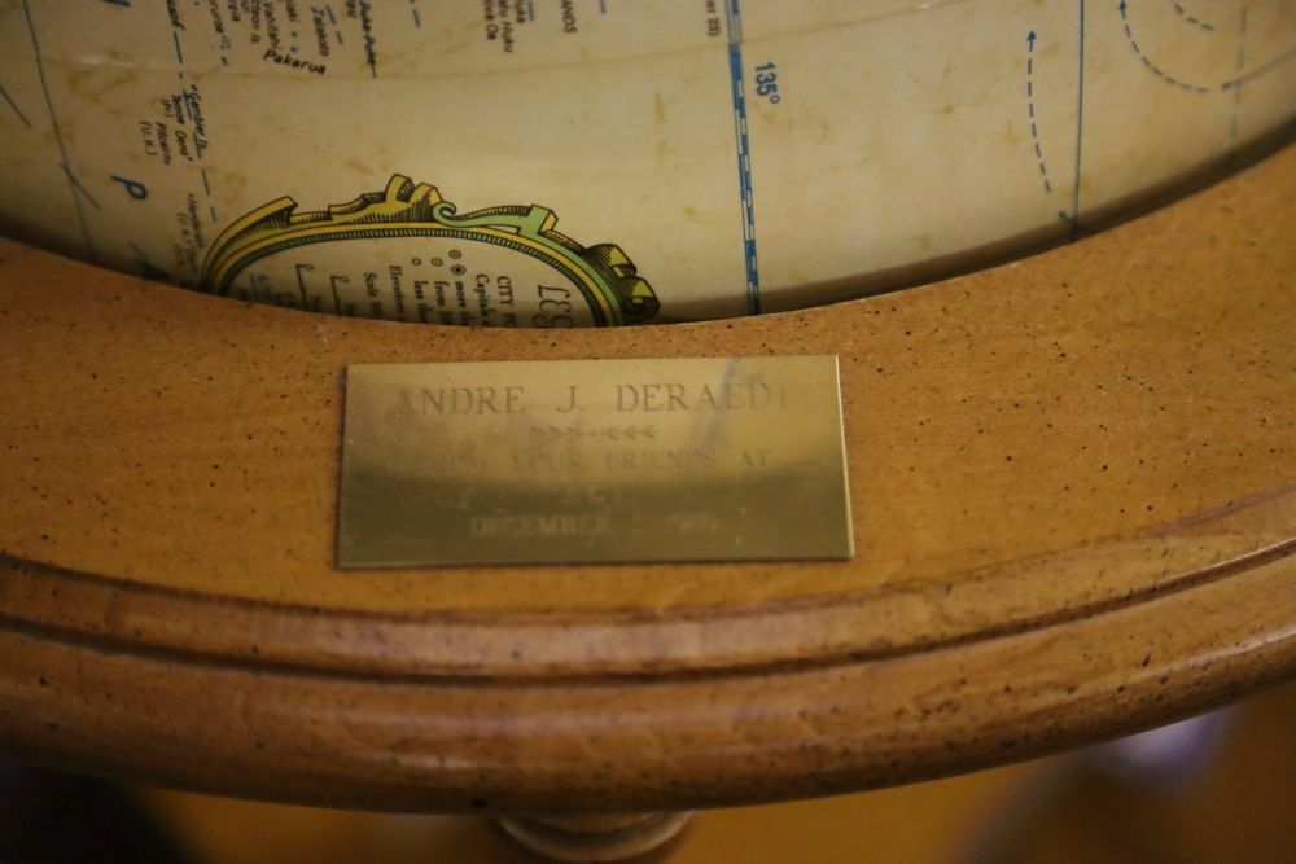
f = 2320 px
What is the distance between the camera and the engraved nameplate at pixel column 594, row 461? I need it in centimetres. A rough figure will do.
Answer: approximately 35 cm
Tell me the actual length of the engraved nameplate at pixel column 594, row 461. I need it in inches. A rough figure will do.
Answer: approximately 3 in
